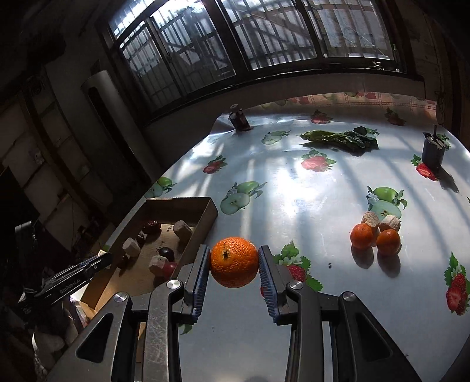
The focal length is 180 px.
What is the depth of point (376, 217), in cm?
18.3
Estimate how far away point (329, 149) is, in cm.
35.4
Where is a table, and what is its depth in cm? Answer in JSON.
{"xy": [323, 188], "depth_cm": 27.9}
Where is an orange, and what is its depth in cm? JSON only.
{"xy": [234, 262], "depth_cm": 10.2}
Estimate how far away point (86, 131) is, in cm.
131.7
